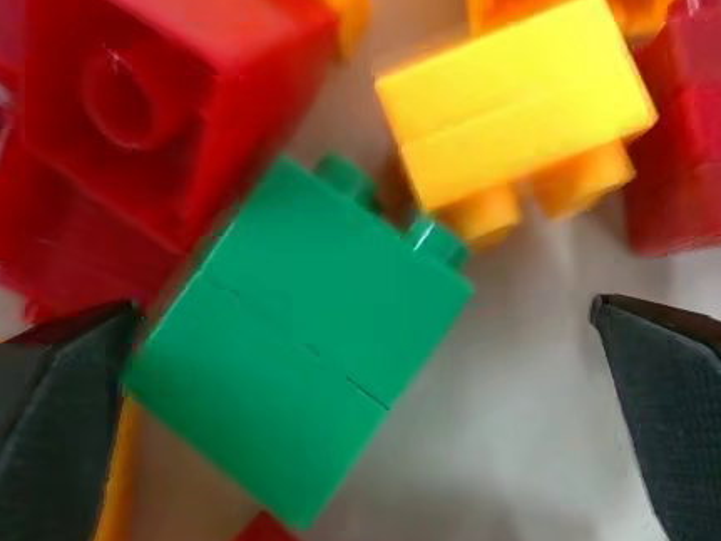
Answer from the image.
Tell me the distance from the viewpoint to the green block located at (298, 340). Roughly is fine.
It's roughly 3 inches from the lens.
